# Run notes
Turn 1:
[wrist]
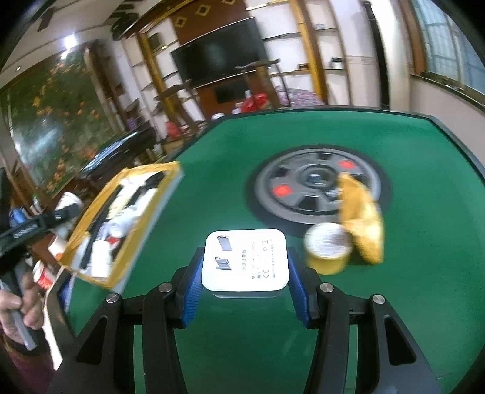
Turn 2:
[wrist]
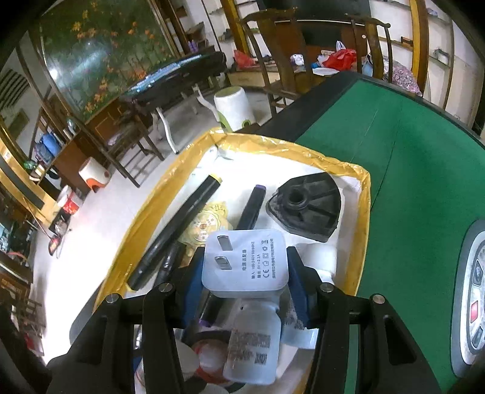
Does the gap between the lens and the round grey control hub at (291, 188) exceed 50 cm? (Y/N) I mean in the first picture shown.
N.
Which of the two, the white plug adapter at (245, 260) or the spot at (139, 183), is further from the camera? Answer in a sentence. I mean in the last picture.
Checking the white plug adapter at (245, 260) against the spot at (139, 183), the farther from the camera turns out to be the spot at (139, 183).
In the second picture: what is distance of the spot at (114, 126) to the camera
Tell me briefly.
The camera depth at the spot at (114, 126) is 177.6 cm.
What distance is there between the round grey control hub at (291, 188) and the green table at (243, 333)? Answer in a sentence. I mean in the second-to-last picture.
The distance separating the round grey control hub at (291, 188) and the green table at (243, 333) is roughly 19.4 cm.
